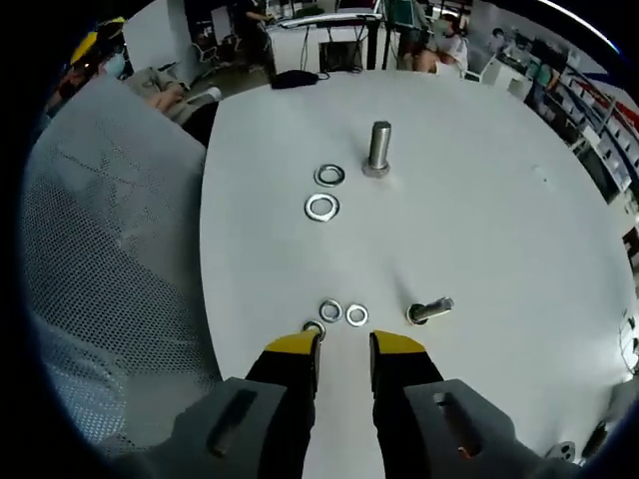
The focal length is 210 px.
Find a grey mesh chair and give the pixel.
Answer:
[110, 249]

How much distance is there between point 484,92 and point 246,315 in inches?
35.32

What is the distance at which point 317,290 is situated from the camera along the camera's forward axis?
0.596 feet

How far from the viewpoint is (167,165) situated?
217mm

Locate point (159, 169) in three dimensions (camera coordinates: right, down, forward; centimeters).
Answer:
(-23.9, -9.6, 20.2)

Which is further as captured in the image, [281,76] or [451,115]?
[281,76]

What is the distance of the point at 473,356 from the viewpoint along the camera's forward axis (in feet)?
0.477

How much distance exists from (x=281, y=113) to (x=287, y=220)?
0.784 feet

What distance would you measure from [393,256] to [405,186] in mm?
94

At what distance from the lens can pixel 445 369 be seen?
144 millimetres

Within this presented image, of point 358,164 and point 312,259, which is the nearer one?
point 312,259

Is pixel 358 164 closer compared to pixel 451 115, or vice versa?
pixel 358 164

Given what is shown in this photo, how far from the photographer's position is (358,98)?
34.7 centimetres

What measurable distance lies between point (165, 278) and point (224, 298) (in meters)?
0.083

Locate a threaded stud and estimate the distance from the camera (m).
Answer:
(378, 150), 0.212 m

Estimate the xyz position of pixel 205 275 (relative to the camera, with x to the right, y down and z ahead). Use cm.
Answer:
(-13.4, 3.8, 18.8)

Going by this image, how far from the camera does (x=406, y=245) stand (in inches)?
7.86

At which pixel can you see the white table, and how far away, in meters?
(500, 199), 0.230 meters

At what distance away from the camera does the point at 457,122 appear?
12.60 inches

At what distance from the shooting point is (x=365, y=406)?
0.134m
